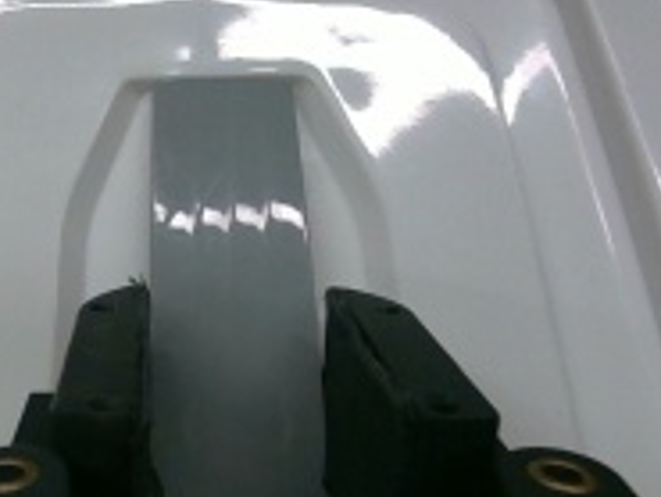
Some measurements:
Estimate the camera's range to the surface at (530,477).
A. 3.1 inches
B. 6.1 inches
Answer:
A. 3.1 inches
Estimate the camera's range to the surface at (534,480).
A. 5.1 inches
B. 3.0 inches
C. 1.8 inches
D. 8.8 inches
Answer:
B. 3.0 inches
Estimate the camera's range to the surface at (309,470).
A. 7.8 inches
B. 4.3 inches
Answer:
B. 4.3 inches
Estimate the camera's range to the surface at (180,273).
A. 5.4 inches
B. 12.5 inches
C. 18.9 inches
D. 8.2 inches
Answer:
A. 5.4 inches
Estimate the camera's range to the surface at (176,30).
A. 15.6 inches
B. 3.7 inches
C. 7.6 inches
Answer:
C. 7.6 inches
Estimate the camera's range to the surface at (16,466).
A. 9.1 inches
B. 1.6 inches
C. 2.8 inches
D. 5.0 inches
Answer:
C. 2.8 inches
